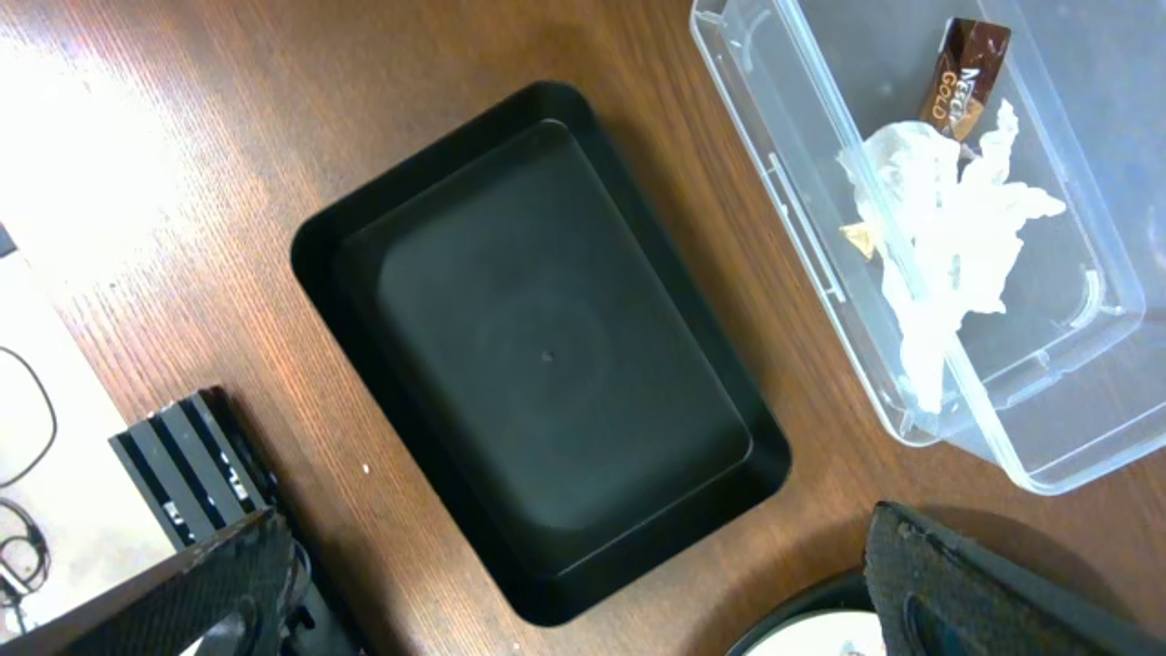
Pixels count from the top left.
What is the real-world size of the shallow black tray near x=492, y=274 at its longest (mm)? Answer: 280
Width across the shallow black tray near x=492, y=274, please. (Unit: mm) Answer: 196
Estimate how far from the lens the shallow black tray near x=492, y=274 is. (Unit: mm) Answer: 364
